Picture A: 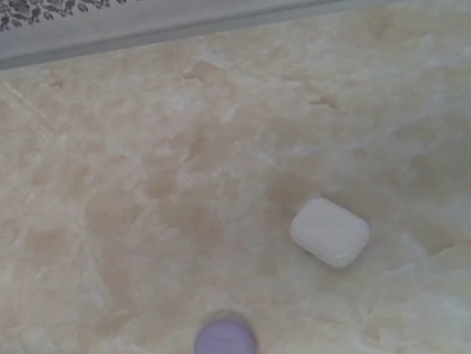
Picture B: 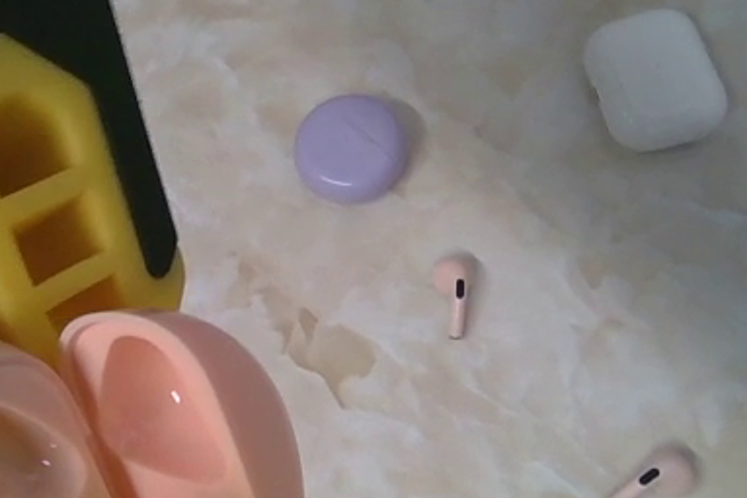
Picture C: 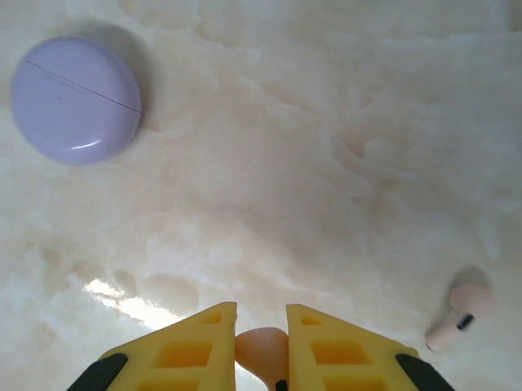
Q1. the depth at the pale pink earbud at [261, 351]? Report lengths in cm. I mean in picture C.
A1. 8.6

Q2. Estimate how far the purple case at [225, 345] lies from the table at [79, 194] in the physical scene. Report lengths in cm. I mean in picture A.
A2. 25.7

